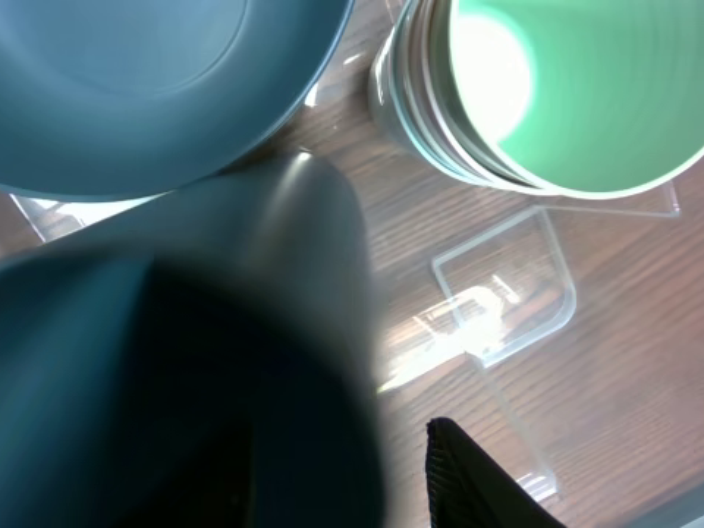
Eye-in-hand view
the depth at the point at <332, 81>? The depth is 23.6 cm.
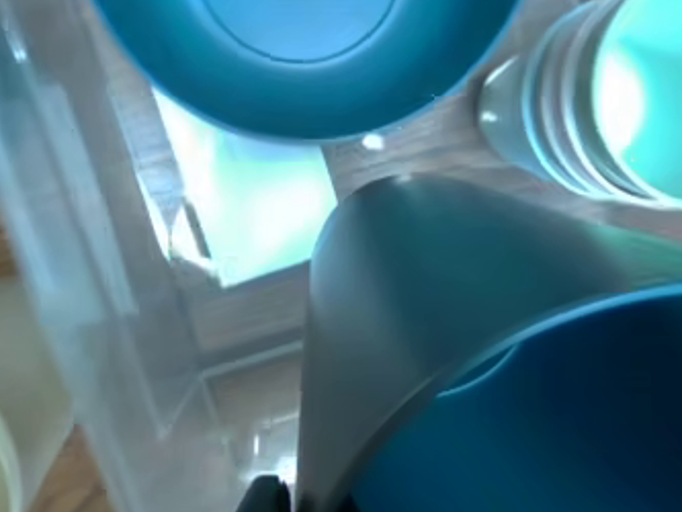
the depth at the point at <168, 107>? The depth is 32.9 cm.
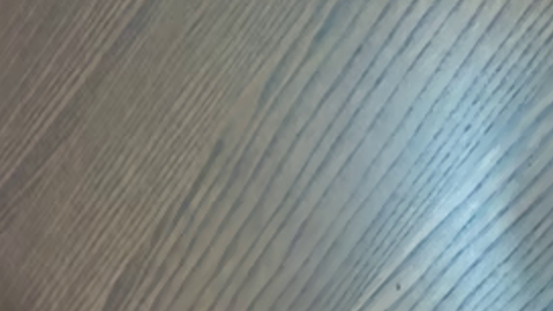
the depth at the point at <125, 88>? The depth is 41.3 cm.
